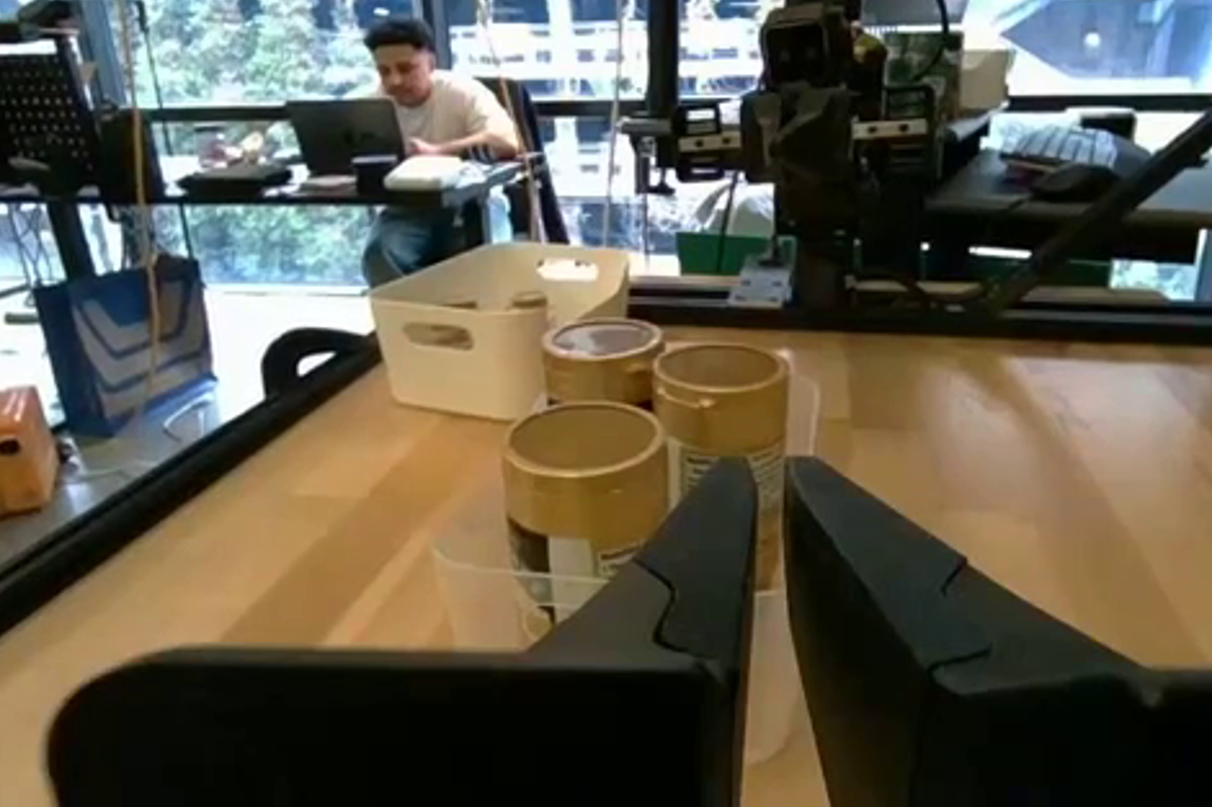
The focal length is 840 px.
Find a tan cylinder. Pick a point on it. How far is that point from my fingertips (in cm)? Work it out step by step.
Where the fingertips would meet: pixel (742, 498), depth ~ 11.0 cm
Tan cylinder: pixel (596, 351), depth ~ 38.2 cm
Ahead = object depth - fingertip depth = 38.2 - 11.0 = 27.2 cm
Right of the fingertips ~ -4.1 cm
Down from the fingertips ~ -1.9 cm
Total distance = sqrt(ahead**2 + right**2 + down**2) = sqrt(27.2**2 + (-4.1)**2 + (-1.9)**2) = 27.6 cm
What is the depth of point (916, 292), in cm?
75.4
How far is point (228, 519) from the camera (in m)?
0.472
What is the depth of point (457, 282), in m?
0.711
